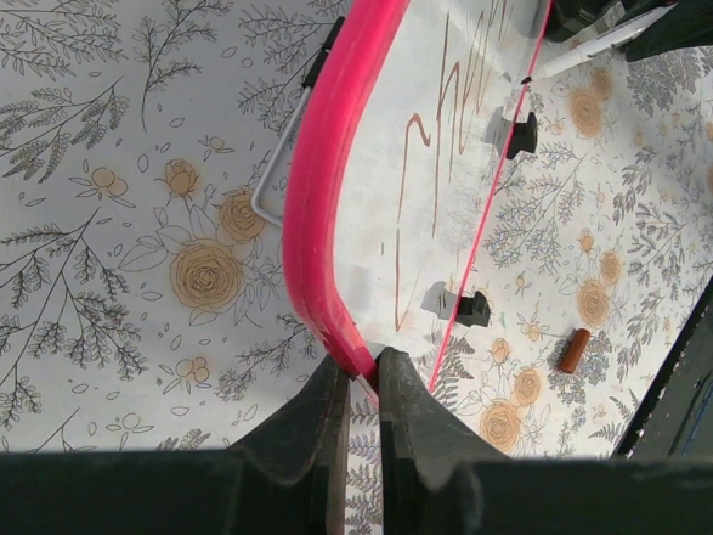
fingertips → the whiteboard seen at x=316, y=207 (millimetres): 72
